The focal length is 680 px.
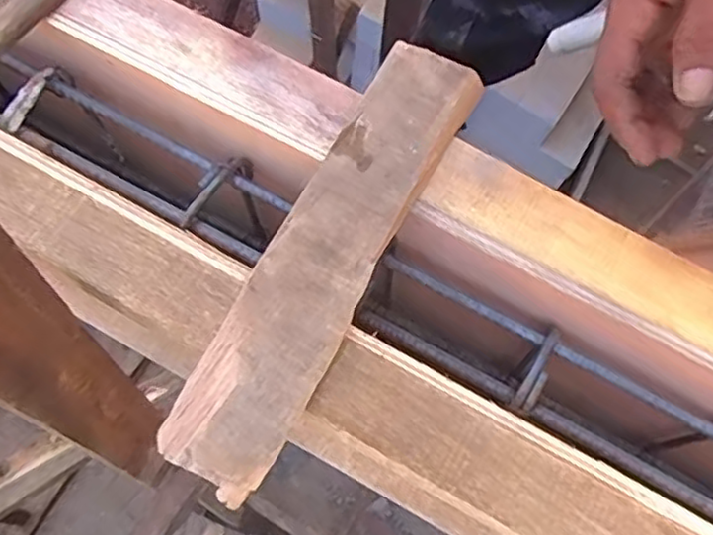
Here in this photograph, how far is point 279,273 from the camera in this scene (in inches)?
18.27

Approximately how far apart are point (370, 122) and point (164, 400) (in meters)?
1.367

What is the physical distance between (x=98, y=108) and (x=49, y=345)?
0.258 meters

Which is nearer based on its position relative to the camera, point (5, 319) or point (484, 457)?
point (5, 319)

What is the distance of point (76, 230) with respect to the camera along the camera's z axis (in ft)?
1.600

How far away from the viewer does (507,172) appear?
0.511 metres

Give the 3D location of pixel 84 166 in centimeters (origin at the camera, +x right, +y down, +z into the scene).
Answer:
(-22.6, -8.4, 56.8)

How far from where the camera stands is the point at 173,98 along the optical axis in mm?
555

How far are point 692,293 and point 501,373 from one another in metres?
0.235

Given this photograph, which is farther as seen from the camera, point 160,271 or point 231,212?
point 231,212

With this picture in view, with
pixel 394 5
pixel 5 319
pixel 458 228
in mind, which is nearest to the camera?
pixel 5 319

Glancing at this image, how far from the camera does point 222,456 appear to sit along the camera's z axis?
422mm

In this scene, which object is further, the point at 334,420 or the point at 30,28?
the point at 30,28

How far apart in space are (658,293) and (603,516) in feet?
0.525

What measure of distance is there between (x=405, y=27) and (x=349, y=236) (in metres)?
0.493

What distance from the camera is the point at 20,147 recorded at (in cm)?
50.8

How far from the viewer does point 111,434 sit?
590 millimetres

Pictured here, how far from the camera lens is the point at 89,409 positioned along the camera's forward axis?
50.9 centimetres

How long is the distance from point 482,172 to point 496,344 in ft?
0.668

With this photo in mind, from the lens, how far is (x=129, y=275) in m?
0.479

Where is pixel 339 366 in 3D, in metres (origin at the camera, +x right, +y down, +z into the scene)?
(-0.012, 0.067, 0.462)

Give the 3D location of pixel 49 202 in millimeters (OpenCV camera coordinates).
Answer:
(-221, -47, 493)

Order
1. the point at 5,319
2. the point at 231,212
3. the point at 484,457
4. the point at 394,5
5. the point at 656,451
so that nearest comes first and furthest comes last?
the point at 5,319 → the point at 484,457 → the point at 656,451 → the point at 231,212 → the point at 394,5
